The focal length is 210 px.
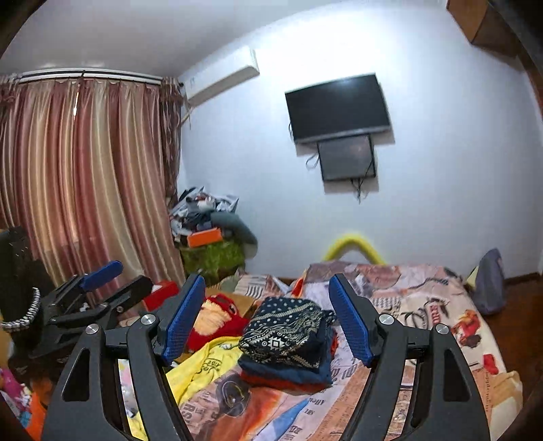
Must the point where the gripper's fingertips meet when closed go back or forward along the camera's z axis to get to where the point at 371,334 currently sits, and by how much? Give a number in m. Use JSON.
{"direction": "back", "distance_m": 0.058}

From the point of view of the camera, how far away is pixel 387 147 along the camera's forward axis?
1.21 meters

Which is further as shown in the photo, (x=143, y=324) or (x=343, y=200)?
(x=343, y=200)

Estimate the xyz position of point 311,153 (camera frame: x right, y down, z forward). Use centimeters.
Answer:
(36.1, -54.7, 150.9)

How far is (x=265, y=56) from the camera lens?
1.45 m

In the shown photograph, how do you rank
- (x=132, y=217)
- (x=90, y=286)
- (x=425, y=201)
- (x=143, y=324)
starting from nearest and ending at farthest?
(x=143, y=324)
(x=90, y=286)
(x=425, y=201)
(x=132, y=217)

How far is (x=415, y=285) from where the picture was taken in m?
0.64

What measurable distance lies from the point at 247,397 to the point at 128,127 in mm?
2182

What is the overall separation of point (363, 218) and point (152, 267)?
5.969 feet

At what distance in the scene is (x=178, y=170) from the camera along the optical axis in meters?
2.17

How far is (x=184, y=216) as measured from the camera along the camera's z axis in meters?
1.85

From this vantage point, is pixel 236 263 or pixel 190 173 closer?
pixel 236 263

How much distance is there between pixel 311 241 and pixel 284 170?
2.032 ft

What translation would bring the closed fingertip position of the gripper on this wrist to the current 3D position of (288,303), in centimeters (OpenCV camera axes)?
(6.7, 18.8, 43.5)

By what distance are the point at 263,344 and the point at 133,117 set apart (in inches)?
86.31

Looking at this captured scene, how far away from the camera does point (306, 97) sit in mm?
1342

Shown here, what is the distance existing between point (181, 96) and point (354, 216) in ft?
7.33

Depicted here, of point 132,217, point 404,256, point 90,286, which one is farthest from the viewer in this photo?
point 132,217

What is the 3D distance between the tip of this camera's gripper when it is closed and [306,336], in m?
0.33

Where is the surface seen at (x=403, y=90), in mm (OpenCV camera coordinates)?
(989, -961, 1015)

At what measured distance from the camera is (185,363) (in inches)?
18.84

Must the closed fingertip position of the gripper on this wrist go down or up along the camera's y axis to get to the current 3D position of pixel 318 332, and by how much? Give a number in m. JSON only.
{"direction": "down", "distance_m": 0.198}

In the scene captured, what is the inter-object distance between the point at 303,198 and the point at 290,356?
1361 millimetres

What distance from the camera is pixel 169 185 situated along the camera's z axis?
204.9cm

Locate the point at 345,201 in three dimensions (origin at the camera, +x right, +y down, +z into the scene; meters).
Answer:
(0.600, -0.174, 1.466)

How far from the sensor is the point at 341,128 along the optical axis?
50.49 inches

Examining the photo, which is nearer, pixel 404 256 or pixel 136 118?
pixel 404 256
